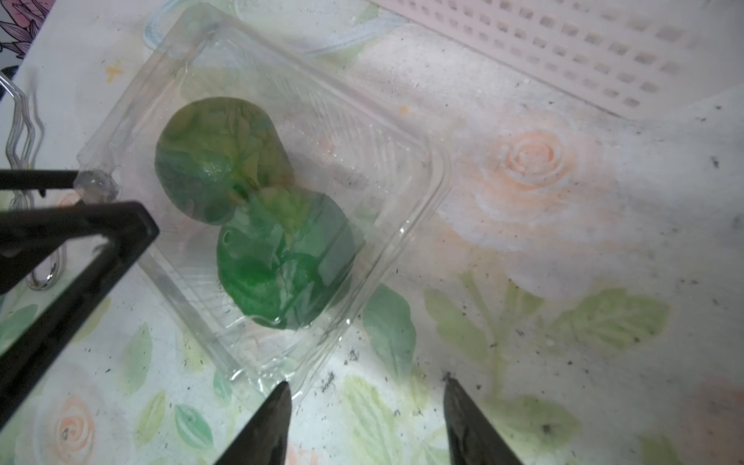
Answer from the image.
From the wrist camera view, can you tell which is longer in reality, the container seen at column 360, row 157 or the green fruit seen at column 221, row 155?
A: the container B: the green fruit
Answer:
A
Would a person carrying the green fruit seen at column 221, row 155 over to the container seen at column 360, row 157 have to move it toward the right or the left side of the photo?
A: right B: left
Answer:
A
